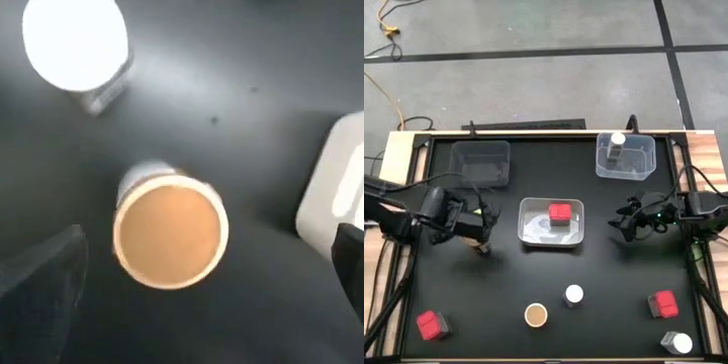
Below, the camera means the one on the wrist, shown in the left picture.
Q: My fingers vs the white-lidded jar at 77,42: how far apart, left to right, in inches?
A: left by 2 inches
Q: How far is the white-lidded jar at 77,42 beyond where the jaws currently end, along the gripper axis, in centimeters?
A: 7 centimeters
